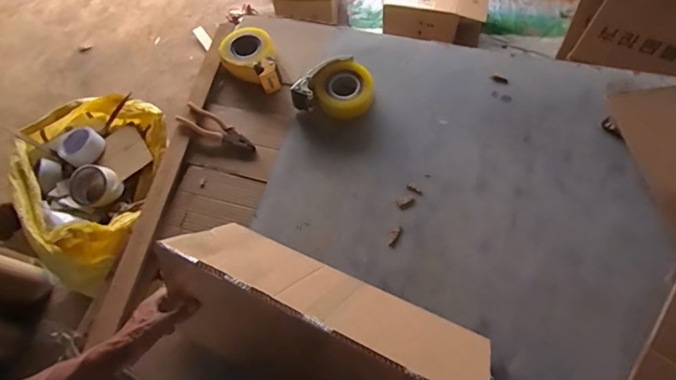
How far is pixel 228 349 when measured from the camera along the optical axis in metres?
0.731

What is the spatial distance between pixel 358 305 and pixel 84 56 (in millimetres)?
2221

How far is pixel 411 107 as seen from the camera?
96.5cm

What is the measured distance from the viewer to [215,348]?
744 mm

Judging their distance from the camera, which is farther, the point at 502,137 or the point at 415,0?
the point at 415,0

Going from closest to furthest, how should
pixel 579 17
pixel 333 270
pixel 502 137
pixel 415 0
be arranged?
pixel 333 270 → pixel 502 137 → pixel 579 17 → pixel 415 0

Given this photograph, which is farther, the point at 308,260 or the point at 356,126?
the point at 356,126

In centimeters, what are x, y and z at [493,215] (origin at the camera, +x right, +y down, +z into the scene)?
(29.3, 4.7, 80.6)

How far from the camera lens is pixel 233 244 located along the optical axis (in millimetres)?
751

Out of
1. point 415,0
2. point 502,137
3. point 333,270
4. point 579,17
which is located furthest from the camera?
point 415,0

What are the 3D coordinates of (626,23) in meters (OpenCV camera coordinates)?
(1.074, -0.620, 1.541)

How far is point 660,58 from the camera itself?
1.597 meters

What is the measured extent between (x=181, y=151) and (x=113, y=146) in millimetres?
218

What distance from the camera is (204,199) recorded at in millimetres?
916

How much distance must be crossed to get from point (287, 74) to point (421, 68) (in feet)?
1.103

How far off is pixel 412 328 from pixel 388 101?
513 mm

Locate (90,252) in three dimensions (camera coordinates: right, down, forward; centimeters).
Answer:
(-48.7, 12.3, 89.2)

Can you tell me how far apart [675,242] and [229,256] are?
78.5cm

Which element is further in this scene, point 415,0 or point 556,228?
point 415,0

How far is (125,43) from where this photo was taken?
238.7 centimetres

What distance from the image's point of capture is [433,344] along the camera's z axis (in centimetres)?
63.4

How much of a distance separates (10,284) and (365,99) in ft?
4.437

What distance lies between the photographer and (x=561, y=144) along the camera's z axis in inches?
34.38
